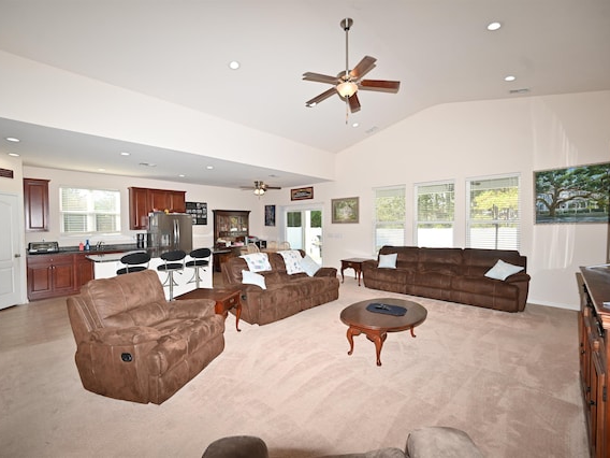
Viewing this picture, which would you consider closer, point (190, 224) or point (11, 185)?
point (11, 185)

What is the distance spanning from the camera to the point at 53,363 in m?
2.93

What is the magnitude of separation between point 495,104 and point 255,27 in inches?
188

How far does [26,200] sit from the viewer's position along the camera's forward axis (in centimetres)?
541

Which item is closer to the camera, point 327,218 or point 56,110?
point 56,110

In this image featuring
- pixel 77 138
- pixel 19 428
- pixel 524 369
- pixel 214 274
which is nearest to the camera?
pixel 19 428

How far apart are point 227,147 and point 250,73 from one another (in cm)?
156

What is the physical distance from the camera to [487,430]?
2.06 m

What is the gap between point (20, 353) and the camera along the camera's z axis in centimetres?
314

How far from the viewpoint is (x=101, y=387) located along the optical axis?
234 centimetres

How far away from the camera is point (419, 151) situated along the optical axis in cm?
646

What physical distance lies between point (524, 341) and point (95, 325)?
4.67m

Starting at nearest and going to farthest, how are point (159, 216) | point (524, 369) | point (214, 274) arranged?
point (524, 369) → point (159, 216) → point (214, 274)

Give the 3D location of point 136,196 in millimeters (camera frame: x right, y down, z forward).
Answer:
(-4130, -803, 6784)

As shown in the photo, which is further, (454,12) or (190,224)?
(190,224)

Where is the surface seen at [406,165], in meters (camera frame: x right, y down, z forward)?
(2.34, -1.48, 6.69)

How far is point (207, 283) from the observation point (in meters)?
5.61

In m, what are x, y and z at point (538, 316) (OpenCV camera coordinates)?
(3.55, 1.34, 4.48)

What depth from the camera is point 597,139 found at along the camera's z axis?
15.1 feet

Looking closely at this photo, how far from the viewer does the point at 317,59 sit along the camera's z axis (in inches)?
146

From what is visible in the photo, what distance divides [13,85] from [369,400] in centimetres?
480

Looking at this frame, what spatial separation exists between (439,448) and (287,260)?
14.3 ft

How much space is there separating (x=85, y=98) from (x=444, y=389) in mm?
5089
